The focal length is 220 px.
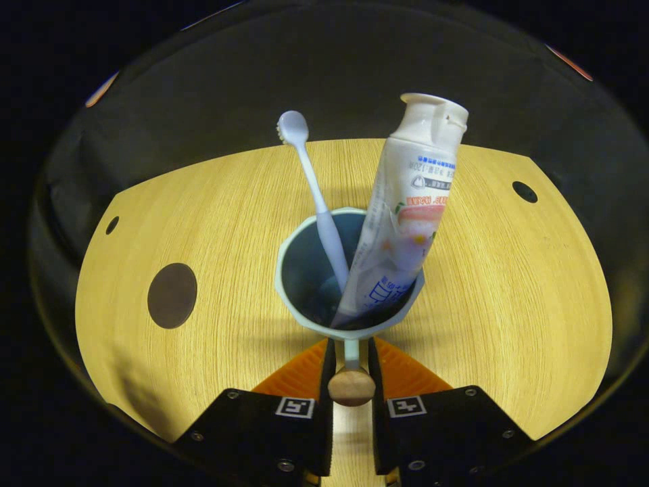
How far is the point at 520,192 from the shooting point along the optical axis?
0.244m

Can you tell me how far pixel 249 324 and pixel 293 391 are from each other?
128mm

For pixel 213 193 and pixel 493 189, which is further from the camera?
pixel 213 193

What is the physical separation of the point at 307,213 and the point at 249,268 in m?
0.102

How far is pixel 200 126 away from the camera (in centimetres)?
30.6

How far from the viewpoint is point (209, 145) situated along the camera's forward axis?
1.175 feet

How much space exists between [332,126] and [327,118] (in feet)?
0.071

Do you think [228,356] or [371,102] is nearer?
[228,356]

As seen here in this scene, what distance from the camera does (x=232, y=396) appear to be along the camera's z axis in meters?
0.065

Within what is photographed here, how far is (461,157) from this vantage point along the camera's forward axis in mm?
301

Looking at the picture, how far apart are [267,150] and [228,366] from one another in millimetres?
391

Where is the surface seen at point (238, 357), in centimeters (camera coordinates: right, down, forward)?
(-8.8, 12.4, 17.2)

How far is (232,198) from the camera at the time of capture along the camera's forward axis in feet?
0.988

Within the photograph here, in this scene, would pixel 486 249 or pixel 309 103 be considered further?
pixel 309 103

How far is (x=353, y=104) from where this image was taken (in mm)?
270

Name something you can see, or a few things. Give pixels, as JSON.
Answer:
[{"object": "toothbrush", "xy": [316, 196]}]

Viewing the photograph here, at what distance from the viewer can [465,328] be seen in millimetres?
158

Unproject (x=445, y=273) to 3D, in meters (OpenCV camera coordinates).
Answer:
(0.124, 0.035, 0.196)
